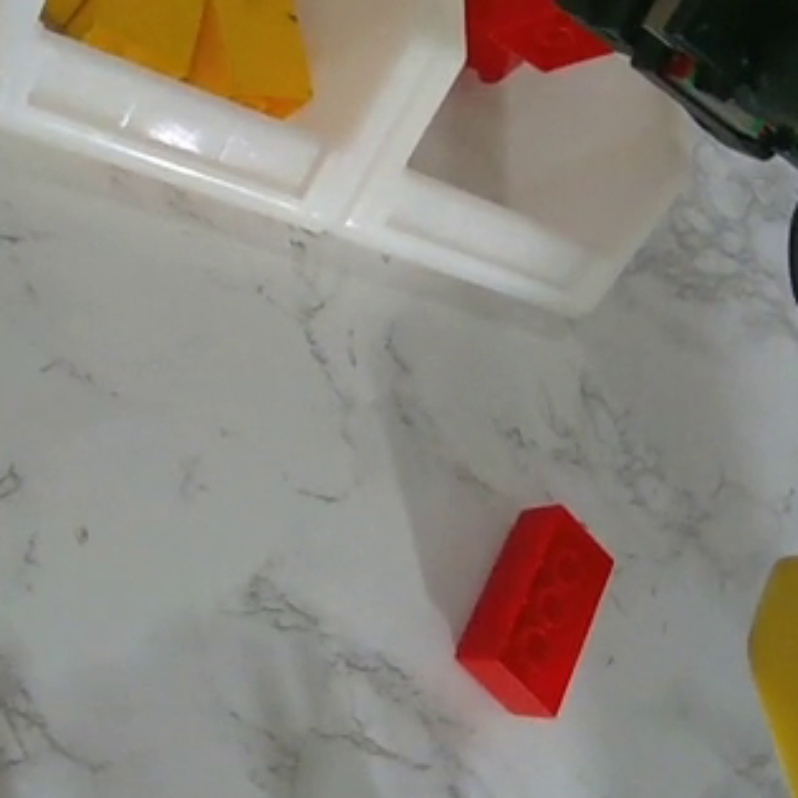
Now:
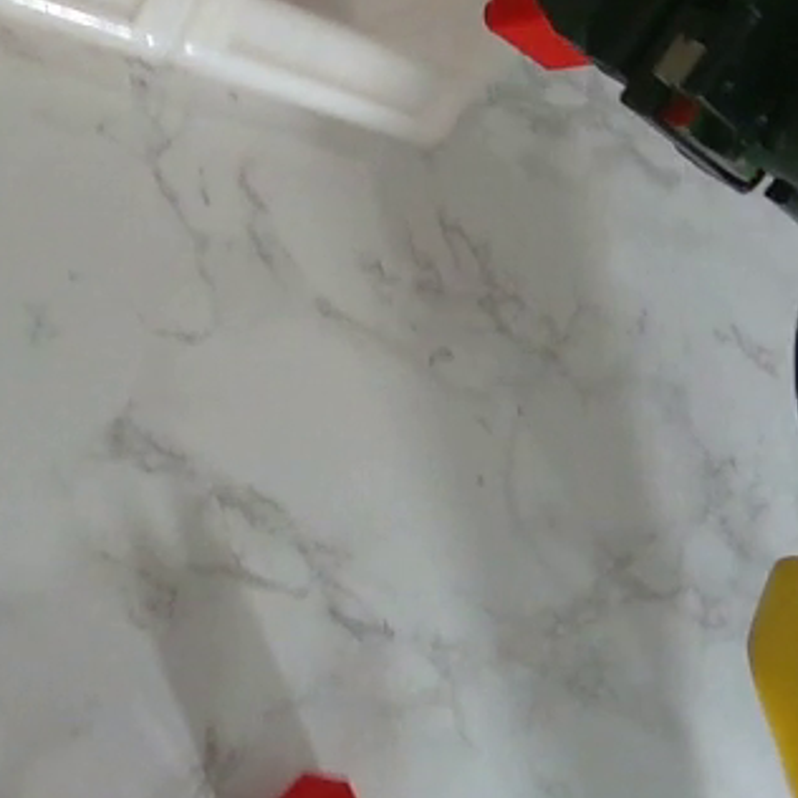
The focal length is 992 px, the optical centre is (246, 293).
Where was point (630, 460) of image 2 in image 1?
hidden
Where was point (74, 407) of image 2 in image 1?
[215, 562]
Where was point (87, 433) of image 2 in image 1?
[225, 588]
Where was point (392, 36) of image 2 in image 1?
[543, 206]
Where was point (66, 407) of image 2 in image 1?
[208, 562]
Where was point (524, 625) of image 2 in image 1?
out of view
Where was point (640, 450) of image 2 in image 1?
hidden
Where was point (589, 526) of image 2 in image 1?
[724, 718]
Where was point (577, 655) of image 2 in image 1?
out of view
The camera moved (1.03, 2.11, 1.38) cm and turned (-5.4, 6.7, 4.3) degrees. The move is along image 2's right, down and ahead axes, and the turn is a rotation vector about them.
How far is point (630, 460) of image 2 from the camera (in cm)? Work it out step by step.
Same point in image 1: hidden, so can't triangulate
Estimated depth ≈ 44.3 cm
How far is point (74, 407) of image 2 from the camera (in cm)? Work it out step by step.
Same point in image 1: (215, 562)
Lens distortion: small
Corrected for the turn = (215, 562) rotated by (5.4, -6.7, -4.3) degrees = (116, 472)
Parallax in y = 472 − 407 = 65 px
Pixels from centre = 472 − 293 = 179 px
Depth = (focal length × move down − pixels from centre × move ahead) / parallax = (992 × 2.11 − 179 × 1.38) / 65 = (2093.12 − 247.02) / 65 = 1846.1 / 65 = 28.4 cm
